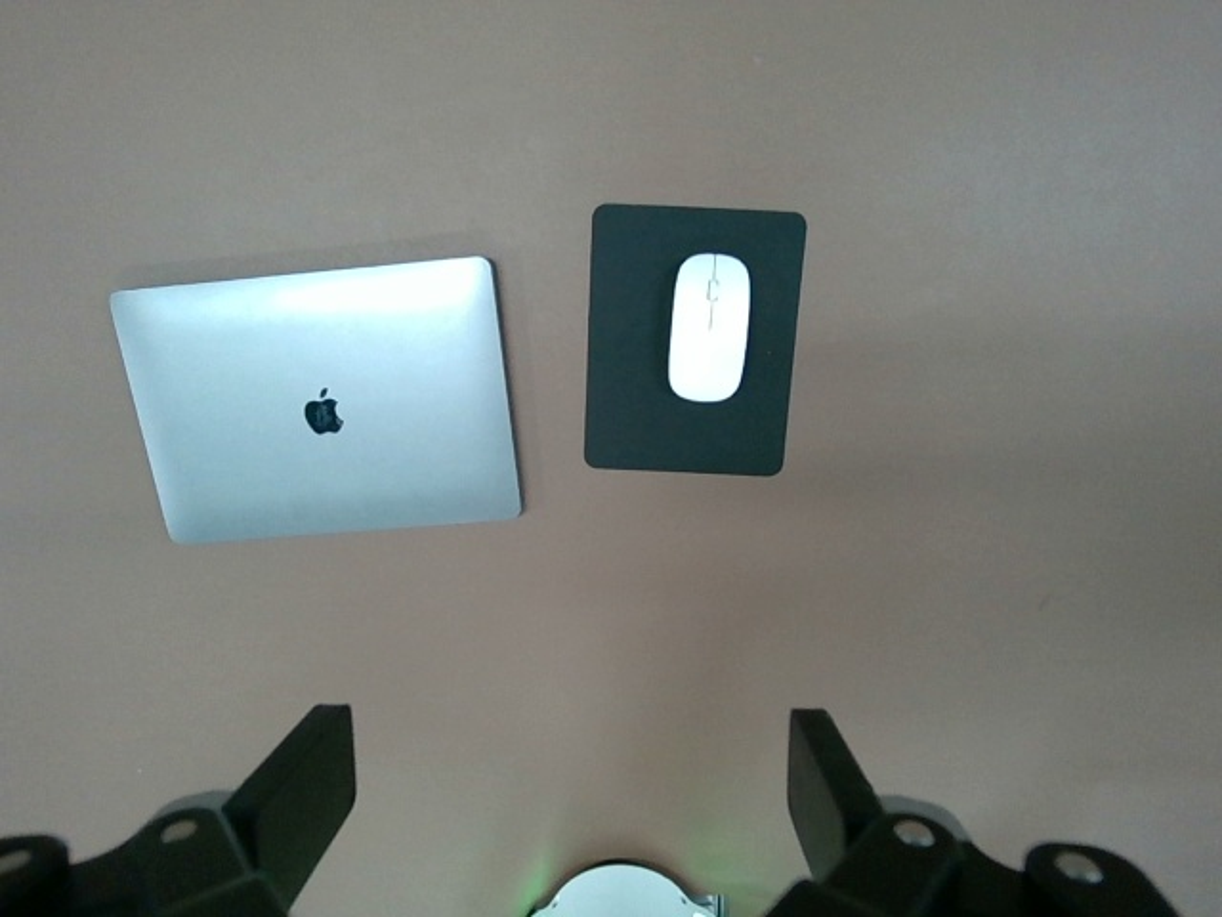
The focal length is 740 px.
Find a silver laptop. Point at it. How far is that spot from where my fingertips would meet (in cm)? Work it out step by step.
Where the fingertips would meet: pixel (570, 746), depth ≈ 16.4 cm
Silver laptop: pixel (319, 402), depth ≈ 59.8 cm
Ahead = object depth − fingertip depth = 59.8 − 16.4 = 43.4 cm
Right of the fingertips ≈ -23.0 cm
Down from the fingertips ≈ -11.5 cm
Total distance = √(ahead² + right² + down²) = √(43.4² + (-23.0)² + (-11.5)²) = 50.4 cm
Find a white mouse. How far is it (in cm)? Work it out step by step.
Position in the image: (711, 316)
Edge pixels: (703, 402), (716, 254)
Size in pixels = √((716 − 703)² + (402 − 254)²) = 149 px
Physical size ≈ 11.3 cm
Depth = focal length × physical size / size in pixels = 740 × 11.3 / 149 = 56.1 cm
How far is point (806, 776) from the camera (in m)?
0.140
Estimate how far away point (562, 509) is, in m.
0.627
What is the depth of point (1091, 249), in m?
0.570
